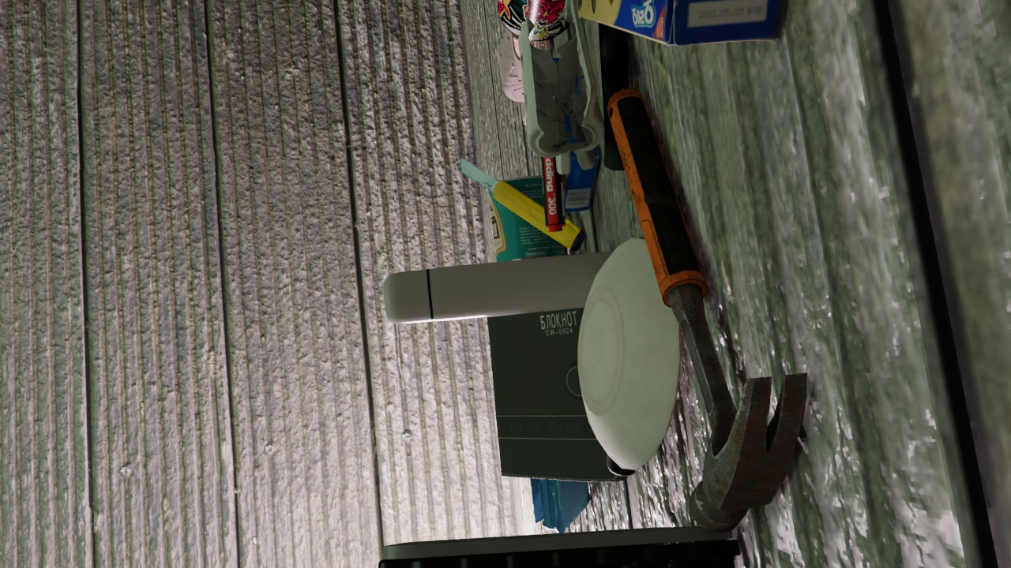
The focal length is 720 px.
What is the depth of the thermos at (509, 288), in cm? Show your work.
Edge pixels: (384, 300), (593, 279)
Actual size across the view ≈ 20.3 cm
Apparent size = √((593 - 384)² + (300 - 279)²) = 210 px
Distance = focal length · actual size / apparent size = 720 · 20.3 / 210 = 69.6 cm
